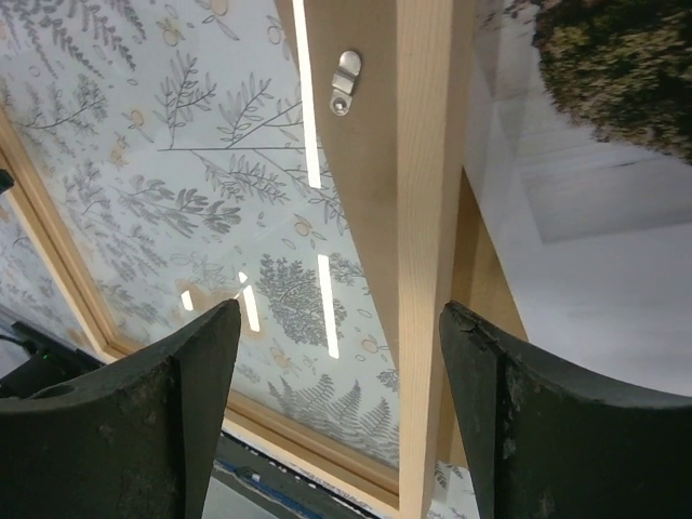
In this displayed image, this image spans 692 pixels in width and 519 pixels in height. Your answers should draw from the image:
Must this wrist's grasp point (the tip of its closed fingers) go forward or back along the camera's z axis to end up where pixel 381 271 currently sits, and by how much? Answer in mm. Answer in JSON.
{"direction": "forward", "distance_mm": 40}

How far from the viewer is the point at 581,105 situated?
0.380 ft

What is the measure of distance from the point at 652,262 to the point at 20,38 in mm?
319

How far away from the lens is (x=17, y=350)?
23.92 inches

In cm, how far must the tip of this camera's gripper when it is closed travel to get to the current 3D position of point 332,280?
6.3

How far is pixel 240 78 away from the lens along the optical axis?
0.568 ft

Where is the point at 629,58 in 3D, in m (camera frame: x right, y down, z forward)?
(0.072, -0.051, 0.106)

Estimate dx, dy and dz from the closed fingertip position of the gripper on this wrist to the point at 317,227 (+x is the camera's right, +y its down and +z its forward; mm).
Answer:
(-10, -33, 48)

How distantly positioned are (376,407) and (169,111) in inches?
7.73

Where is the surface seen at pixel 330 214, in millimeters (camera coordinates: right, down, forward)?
(-6, -21, 189)

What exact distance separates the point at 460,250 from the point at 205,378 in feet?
0.331

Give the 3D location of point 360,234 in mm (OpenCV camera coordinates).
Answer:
(7, -12, 183)

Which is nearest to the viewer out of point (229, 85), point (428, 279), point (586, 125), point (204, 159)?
point (586, 125)

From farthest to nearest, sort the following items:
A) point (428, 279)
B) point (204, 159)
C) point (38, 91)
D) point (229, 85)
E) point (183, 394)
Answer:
point (38, 91) → point (204, 159) → point (229, 85) → point (428, 279) → point (183, 394)

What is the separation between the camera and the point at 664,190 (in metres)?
0.117

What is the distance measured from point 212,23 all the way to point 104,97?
0.318 feet

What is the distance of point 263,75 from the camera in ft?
0.546

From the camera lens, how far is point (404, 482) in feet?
0.788

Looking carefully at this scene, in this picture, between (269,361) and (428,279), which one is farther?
(269,361)

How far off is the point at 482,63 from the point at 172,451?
0.129 meters

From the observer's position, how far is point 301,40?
14.9cm

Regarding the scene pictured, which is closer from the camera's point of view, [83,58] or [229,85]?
[229,85]

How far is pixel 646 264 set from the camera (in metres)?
0.130

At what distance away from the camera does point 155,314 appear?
0.340m

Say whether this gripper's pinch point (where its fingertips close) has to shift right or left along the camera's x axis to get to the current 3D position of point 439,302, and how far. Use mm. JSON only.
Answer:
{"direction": "right", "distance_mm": 39}

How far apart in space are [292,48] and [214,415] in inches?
5.00

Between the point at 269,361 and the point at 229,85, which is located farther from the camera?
the point at 269,361
